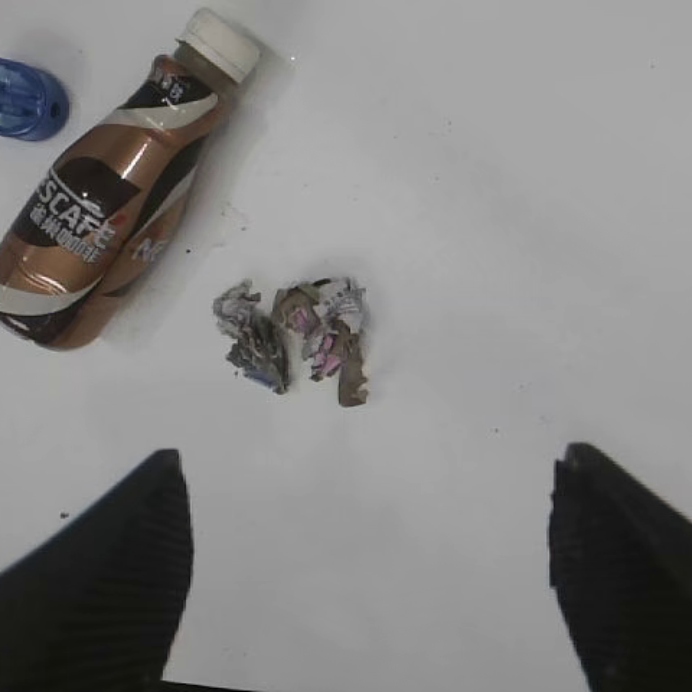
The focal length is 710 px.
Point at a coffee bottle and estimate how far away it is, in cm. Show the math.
Location: (111, 216)
Opposite edges: (13, 333), (241, 29)
Apparent span = sqrt((241 - 13)**2 + (333 - 29)**2) = 380 px
Physical span ~ 16.5 cm
Depth = focal length * physical span / apparent span = 710 * 16.5 / 380 = 30.8 cm
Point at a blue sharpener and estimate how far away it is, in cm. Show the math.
Location: (20, 97)
Opposite edges: (16, 138), (30, 64)
Apparent span = sqrt((30 - 16)**2 + (138 - 64)**2) = 75 px
Physical span ~ 3.6 cm
Depth = focal length * physical span / apparent span = 710 * 3.6 / 75 = 34.1 cm
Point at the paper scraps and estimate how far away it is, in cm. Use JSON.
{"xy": [326, 346], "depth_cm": 32.7}
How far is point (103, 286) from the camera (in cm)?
31.5
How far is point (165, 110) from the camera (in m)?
0.303
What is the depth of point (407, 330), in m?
0.340
